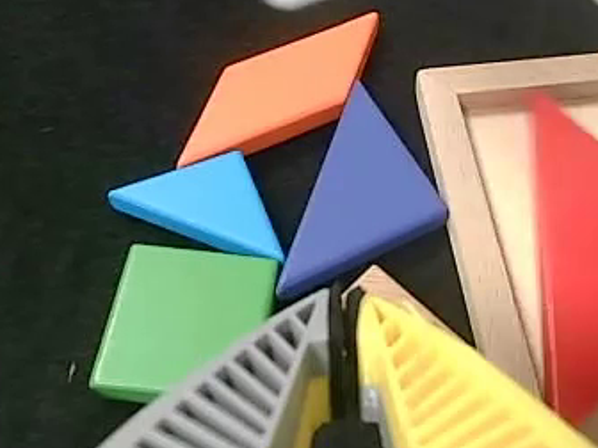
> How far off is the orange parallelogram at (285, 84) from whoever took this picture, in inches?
8.3
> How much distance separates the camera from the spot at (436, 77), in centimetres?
21.6
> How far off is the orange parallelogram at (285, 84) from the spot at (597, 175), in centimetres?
8.3
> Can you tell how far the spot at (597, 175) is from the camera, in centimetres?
19.6
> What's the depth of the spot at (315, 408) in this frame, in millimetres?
119
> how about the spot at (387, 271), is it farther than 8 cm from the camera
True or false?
True.
